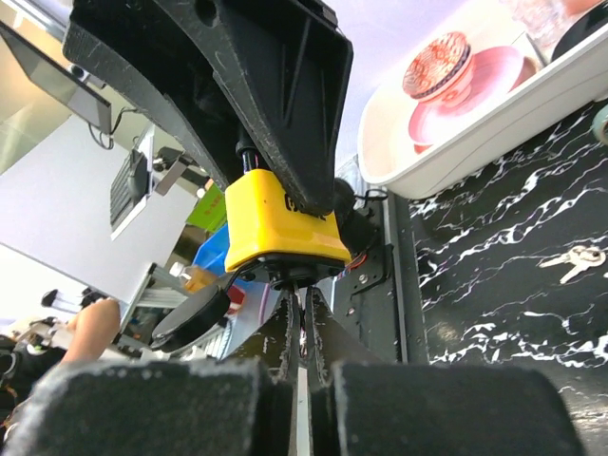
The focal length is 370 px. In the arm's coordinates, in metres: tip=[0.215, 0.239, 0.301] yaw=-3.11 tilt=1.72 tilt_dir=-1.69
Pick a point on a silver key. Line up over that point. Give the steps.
Silver key: pixel (583, 256)
Spot straight below the gripper: (303, 280)
Gap right in the picture ~ 0.094 m
Gap up in the picture ~ 0.162 m
Picture right, in the arm's axes = (cos(yaw), sin(yaw)) = (cos(-3.11), sin(-3.11)) = (-1.000, -0.032)
Picture up, in the arm's axes = (-sin(yaw), cos(yaw)) = (0.032, -1.000)
Move = gap right * picture right + gap up * picture up = 0.094 * (-1.000, -0.032) + 0.162 * (0.032, -1.000) = (-0.089, -0.165) m
Goal = tip + move = (0.215, 0.239) + (-0.089, -0.165) = (0.126, 0.074) m
Distance to move = sqrt((-0.089)**2 + (-0.165)**2) = 0.187 m
Lined up to begin with (within 0.02 m)? 0.187 >= 0.02, so no
